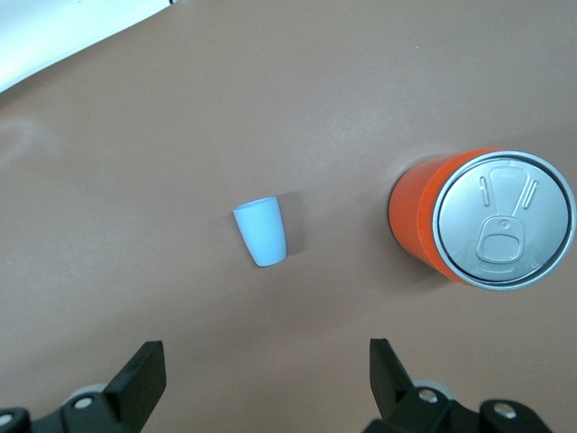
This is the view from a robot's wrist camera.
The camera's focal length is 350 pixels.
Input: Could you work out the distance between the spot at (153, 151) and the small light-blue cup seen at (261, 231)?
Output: 0.256 metres.
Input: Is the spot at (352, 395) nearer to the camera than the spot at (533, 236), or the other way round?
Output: The spot at (533, 236).
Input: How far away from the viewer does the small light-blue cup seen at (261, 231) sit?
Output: 0.563 metres.
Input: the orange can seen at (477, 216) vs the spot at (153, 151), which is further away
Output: The spot at (153, 151).
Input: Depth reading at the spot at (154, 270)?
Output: 0.653 metres.
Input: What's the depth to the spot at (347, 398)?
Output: 0.650 metres.
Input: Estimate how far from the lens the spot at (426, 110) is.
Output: 0.590 metres.
